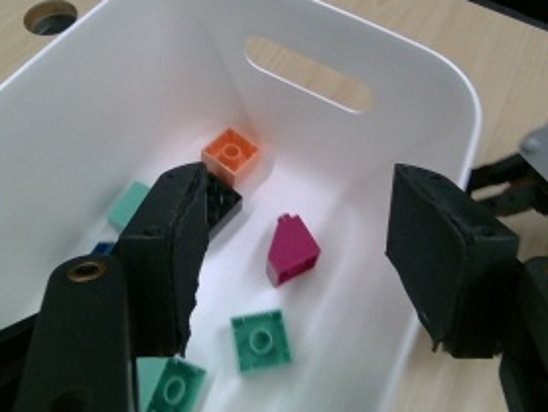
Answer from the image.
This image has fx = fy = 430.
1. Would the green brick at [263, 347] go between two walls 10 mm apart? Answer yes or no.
no
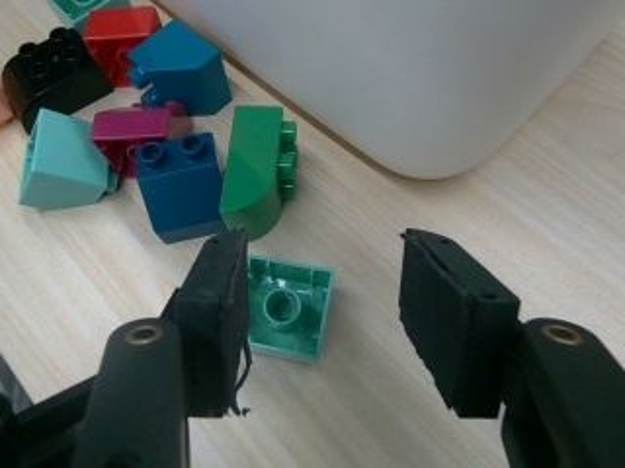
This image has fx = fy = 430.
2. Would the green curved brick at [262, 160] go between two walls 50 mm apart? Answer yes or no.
yes
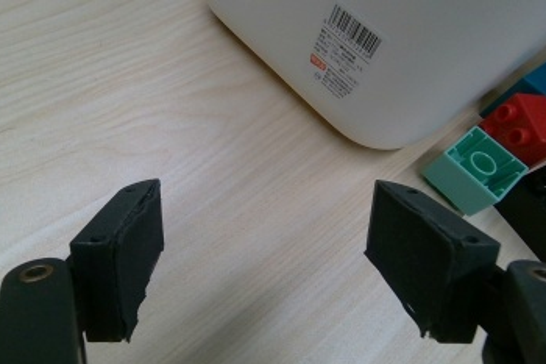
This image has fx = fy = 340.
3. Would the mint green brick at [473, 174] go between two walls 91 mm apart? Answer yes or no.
yes
